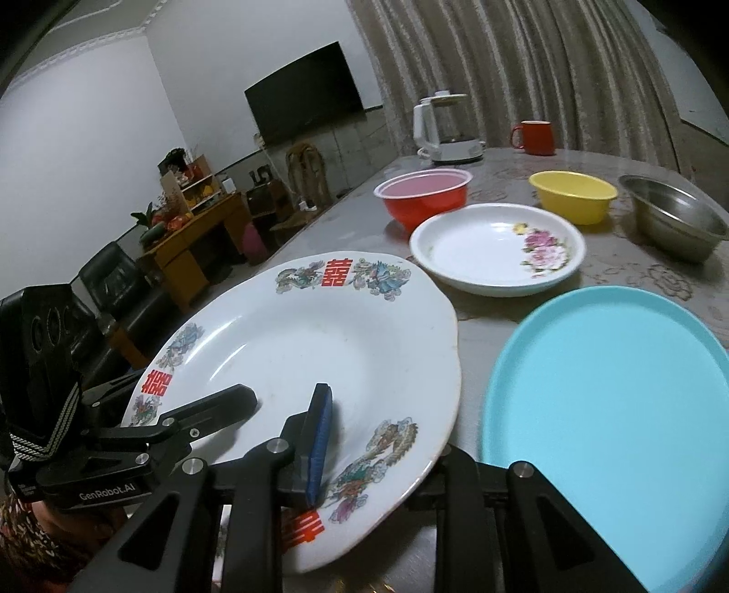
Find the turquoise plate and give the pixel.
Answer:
[615, 410]

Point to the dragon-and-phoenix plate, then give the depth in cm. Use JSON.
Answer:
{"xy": [319, 365], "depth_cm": 15.3}

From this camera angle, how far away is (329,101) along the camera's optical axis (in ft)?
5.377

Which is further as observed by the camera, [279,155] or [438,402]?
[279,155]

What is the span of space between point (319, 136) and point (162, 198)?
1.805 meters

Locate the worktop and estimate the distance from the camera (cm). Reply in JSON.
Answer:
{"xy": [500, 182], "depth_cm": 39.5}

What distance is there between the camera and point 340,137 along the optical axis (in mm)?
1856

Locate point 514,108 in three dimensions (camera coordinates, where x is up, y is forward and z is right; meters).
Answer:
(1.267, 1.136, 0.940)

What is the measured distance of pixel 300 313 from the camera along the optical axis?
0.182 metres

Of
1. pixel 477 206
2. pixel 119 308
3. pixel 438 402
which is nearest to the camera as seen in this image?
pixel 438 402

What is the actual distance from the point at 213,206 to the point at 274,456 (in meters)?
2.976

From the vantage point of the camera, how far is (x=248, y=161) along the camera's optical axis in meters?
2.298

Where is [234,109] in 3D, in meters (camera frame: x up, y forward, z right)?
(1.993, 1.915, -1.185)

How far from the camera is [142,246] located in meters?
2.066

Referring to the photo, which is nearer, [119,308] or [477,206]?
[477,206]

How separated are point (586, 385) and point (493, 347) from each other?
2.65 inches

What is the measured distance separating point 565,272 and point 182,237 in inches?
107.47

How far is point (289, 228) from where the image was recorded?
80.40 inches

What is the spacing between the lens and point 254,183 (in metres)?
2.429

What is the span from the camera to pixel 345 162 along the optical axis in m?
1.996
